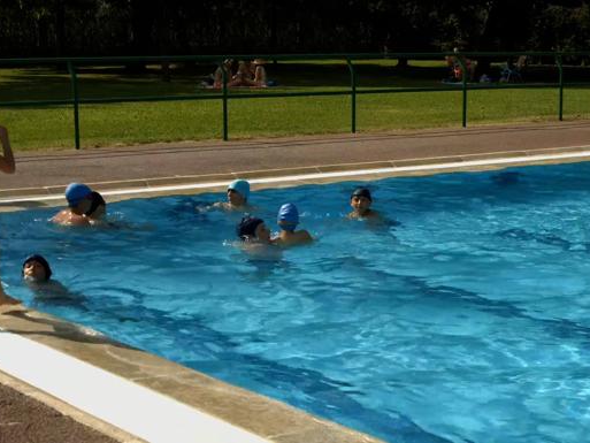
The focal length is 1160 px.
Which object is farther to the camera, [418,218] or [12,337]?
[418,218]

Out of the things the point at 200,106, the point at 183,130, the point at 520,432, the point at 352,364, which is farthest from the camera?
the point at 200,106

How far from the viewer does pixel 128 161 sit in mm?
18111

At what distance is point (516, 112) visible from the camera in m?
28.2

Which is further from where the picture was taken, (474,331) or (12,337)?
(474,331)

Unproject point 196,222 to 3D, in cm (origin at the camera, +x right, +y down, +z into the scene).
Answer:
(-122, 1, 1428)

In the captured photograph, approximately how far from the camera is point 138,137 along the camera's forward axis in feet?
72.6

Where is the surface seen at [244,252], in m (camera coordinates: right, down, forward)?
(-0.55, 0.34, 12.73)

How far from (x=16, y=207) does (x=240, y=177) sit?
3.64 metres

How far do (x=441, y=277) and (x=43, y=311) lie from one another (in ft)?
13.6

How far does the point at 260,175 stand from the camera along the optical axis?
16766 mm

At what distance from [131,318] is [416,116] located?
58.0 ft

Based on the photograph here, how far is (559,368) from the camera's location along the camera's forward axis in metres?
8.87

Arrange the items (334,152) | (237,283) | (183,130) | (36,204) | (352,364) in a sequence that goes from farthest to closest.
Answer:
1. (183,130)
2. (334,152)
3. (36,204)
4. (237,283)
5. (352,364)

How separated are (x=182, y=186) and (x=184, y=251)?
287 cm

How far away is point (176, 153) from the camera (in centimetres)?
1911

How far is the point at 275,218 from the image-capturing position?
48.0 ft

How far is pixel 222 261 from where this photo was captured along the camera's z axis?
12633mm

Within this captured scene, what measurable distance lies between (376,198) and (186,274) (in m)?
4.48

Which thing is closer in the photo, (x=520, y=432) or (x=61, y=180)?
(x=520, y=432)

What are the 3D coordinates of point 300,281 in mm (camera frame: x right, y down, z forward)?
(58, 607, 11797)

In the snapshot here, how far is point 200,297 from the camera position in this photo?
11196 millimetres

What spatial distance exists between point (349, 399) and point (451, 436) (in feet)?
2.97
